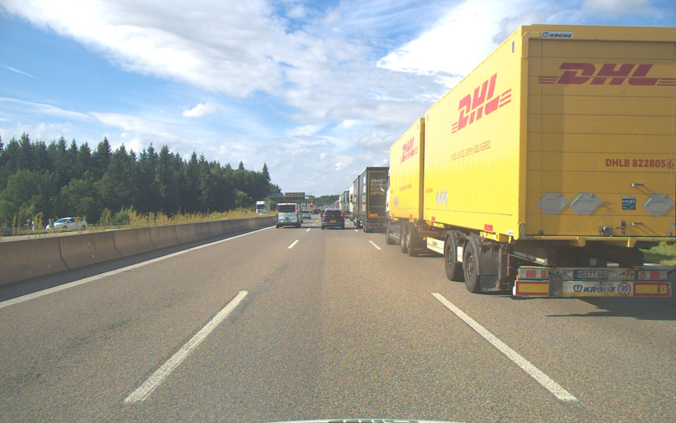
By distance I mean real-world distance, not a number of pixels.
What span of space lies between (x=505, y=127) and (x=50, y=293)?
811 cm

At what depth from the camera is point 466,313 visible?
28.0ft

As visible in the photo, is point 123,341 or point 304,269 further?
point 304,269

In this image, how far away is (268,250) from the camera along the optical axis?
68.0 ft

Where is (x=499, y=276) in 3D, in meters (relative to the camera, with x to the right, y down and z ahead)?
(2.83, 1.18, 10.32)

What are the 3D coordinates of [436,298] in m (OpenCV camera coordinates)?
(1.61, 1.51, 9.94)

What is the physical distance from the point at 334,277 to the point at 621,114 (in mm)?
6793

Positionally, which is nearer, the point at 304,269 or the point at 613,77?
the point at 613,77

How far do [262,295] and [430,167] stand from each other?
6.74m

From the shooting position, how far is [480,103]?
10.2 meters

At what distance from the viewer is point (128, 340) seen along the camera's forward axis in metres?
6.53

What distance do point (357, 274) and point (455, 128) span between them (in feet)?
12.9

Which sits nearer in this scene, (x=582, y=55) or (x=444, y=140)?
(x=582, y=55)

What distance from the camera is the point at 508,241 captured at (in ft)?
29.1

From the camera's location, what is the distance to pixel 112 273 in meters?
13.2

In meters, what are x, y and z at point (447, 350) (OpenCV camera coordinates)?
(1.15, 1.50, 6.29)

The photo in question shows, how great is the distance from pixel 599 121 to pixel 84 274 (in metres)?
11.0

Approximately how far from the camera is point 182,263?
15744 mm

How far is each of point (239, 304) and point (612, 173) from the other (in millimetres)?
5926

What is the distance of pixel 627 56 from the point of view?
804 cm

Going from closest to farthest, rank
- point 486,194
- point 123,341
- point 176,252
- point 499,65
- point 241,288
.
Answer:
point 123,341
point 499,65
point 486,194
point 241,288
point 176,252

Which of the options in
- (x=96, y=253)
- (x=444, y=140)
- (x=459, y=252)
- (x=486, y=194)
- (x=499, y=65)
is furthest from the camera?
(x=96, y=253)

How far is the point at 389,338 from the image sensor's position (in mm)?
6785
